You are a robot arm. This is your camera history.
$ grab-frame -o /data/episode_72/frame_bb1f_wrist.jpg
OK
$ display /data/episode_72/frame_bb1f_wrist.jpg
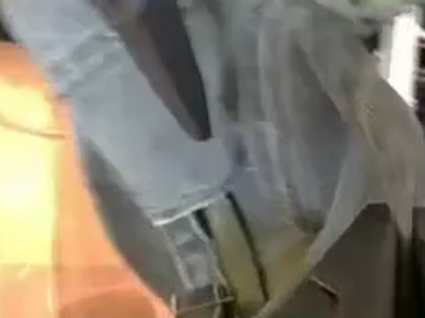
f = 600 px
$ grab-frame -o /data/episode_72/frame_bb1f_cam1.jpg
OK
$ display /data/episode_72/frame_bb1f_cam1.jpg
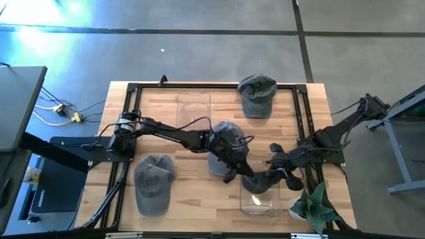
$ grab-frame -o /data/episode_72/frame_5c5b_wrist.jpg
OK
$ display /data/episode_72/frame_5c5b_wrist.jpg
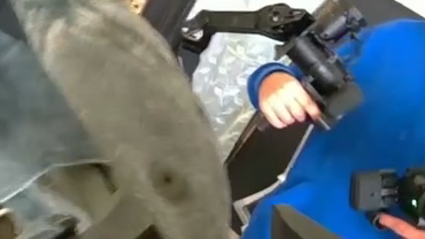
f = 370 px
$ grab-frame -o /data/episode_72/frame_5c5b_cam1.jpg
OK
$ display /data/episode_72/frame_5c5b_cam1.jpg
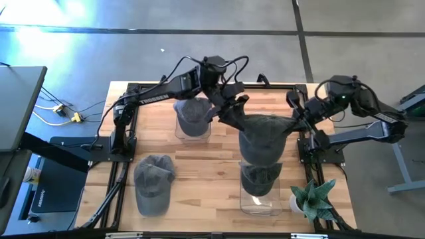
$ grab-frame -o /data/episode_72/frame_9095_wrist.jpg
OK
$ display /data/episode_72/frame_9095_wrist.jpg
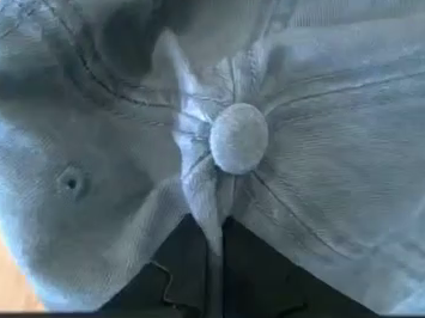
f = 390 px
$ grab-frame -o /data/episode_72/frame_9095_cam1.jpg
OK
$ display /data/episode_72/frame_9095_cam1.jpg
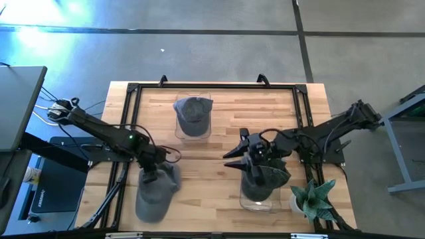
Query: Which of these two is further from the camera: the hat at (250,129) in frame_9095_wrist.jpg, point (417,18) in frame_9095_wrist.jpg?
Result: Point (417,18) in frame_9095_wrist.jpg, it's more distant.
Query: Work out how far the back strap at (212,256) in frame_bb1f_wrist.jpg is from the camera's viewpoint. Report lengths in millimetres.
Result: 161 mm from the camera.
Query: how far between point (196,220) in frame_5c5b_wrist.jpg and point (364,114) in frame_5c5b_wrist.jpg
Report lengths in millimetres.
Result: Best guess: 694 mm.
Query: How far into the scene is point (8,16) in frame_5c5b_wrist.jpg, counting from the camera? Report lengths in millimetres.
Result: 162 mm.
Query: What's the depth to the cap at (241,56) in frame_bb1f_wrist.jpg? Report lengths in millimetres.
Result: Roughly 154 mm.
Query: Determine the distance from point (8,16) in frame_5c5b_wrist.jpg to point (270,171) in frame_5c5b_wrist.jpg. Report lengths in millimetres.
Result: Close to 2243 mm.
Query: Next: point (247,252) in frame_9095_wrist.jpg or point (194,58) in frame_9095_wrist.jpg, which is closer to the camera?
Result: It's point (247,252) in frame_9095_wrist.jpg.
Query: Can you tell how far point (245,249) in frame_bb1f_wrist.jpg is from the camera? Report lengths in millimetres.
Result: Looks like 156 mm.
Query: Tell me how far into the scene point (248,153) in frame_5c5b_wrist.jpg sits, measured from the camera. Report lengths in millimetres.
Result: Depth: 2479 mm.
